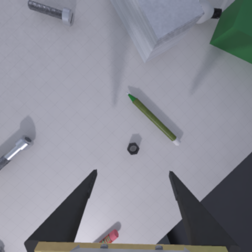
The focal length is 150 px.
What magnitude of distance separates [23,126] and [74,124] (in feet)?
0.231

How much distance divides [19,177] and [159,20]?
270mm

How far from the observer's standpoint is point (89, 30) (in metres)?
0.209

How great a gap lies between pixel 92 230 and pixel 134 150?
144 mm

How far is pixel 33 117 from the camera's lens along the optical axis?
219 mm

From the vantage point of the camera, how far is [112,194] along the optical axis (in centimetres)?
23.7

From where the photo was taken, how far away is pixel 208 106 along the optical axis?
229mm

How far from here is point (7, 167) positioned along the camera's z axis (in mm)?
225

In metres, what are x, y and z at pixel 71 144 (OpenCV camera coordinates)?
(-0.079, 0.027, 0.226)

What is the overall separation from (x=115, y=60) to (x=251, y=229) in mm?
417

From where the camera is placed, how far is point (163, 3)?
140 millimetres

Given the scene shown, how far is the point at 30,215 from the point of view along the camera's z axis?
23.5 centimetres

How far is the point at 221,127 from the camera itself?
0.234 m

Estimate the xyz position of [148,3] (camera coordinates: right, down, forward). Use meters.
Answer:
(0.021, -0.113, 0.139)

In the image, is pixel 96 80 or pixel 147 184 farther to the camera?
pixel 147 184
